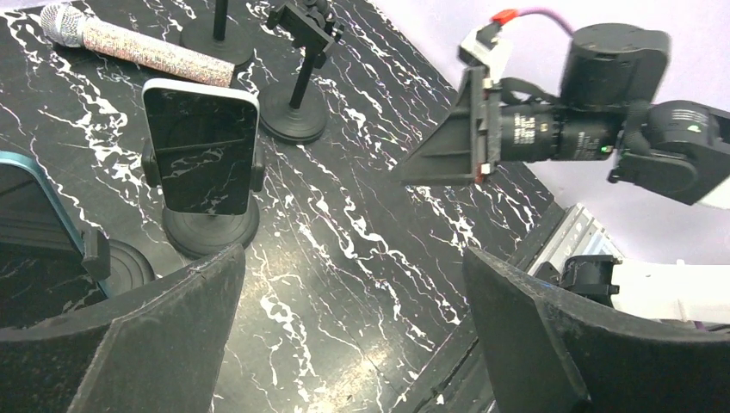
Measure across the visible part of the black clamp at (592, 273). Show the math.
True size ~ 6.0 cm
Opposite edges: (565, 263), (610, 281)
Size in pixels = sqrt((610 - 565)**2 + (281 - 263)**2) = 48 px
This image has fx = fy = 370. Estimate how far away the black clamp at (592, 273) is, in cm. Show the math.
Depth = focal length * true size / size in pixels = 370 * 6.0 / 48 = 46.2 cm
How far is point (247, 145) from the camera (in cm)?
27.4
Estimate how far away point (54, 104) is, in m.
0.45
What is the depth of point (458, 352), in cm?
51.8
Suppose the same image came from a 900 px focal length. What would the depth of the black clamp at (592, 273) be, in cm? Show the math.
Depth = focal length * true size / size in pixels = 900 * 6.0 / 48 = 112.5 cm
